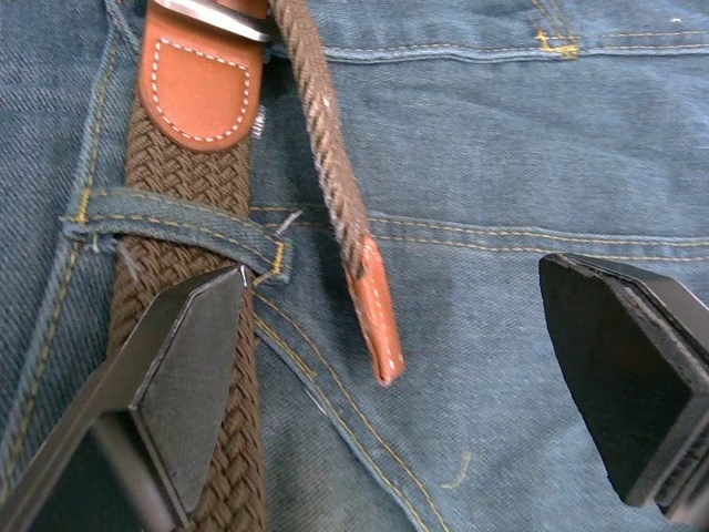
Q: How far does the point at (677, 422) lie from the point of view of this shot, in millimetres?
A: 60 mm
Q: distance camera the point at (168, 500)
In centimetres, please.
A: 6.4 cm
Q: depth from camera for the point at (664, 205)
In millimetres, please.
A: 164 mm
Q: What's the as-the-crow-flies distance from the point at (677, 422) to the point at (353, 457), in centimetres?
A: 7.1 cm
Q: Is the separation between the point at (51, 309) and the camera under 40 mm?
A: no
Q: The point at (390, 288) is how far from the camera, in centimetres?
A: 12.5 cm
